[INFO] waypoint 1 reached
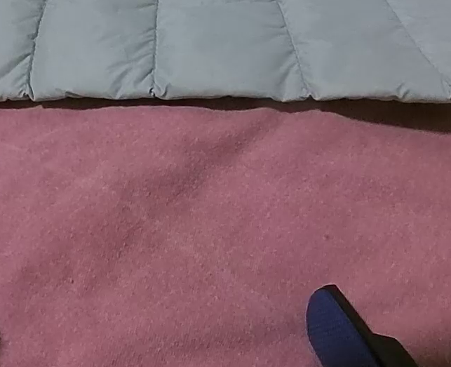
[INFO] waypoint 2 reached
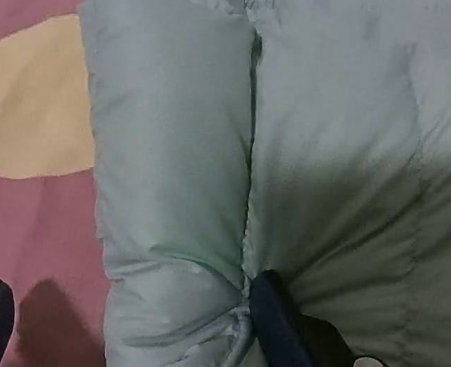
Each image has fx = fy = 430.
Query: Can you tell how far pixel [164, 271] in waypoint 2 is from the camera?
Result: 10.2cm
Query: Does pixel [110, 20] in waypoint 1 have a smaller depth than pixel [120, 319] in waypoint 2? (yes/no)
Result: No
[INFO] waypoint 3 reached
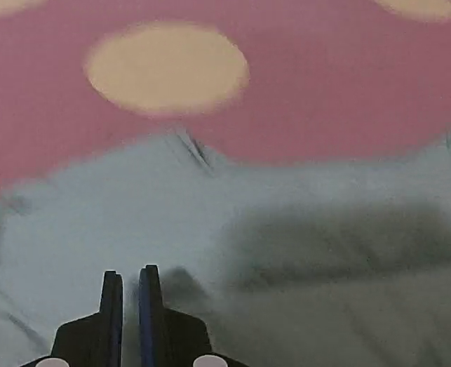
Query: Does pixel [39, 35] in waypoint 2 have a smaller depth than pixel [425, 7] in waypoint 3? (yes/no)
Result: Yes
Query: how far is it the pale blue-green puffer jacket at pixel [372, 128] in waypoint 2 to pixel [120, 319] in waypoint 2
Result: 9.3cm
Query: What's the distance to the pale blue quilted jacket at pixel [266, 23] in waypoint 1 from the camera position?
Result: 16.3cm
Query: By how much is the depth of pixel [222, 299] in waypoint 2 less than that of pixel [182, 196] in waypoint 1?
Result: 2.1cm
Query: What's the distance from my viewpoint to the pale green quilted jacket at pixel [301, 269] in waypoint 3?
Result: 18.5cm
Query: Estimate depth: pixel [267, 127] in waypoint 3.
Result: 25.4cm
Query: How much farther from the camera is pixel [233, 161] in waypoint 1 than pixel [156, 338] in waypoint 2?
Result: 3.8cm
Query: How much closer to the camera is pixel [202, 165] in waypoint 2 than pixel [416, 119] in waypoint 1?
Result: 3.3cm
